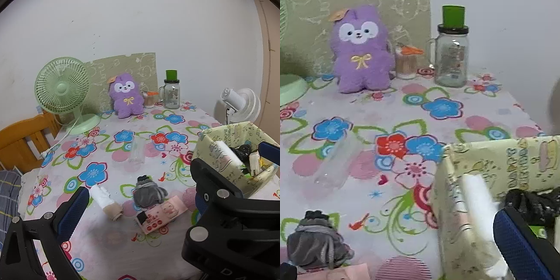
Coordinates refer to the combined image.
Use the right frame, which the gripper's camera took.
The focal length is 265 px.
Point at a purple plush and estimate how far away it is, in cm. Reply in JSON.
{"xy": [361, 50], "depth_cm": 56.9}
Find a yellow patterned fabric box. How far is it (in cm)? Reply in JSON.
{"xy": [515, 157], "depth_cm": 25.7}
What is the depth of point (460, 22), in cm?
52.4
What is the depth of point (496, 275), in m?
0.139
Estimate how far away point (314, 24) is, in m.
0.645
